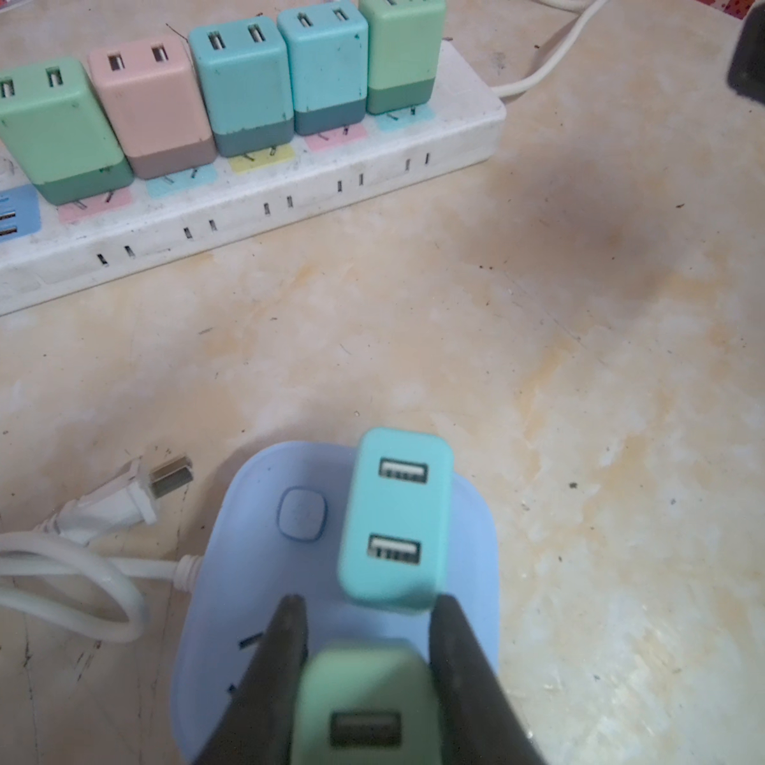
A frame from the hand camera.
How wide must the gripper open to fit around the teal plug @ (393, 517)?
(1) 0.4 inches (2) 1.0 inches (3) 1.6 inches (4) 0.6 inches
(2) 1.0 inches
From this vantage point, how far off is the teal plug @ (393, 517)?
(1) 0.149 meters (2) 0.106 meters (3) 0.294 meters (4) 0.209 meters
(2) 0.106 meters
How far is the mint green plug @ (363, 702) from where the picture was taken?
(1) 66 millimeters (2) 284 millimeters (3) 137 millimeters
(1) 66 millimeters
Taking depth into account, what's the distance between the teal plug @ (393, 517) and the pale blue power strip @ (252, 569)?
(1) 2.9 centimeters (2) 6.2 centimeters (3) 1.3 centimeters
(2) 6.2 centimeters
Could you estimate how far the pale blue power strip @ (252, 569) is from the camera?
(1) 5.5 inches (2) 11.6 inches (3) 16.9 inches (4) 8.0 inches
(1) 5.5 inches
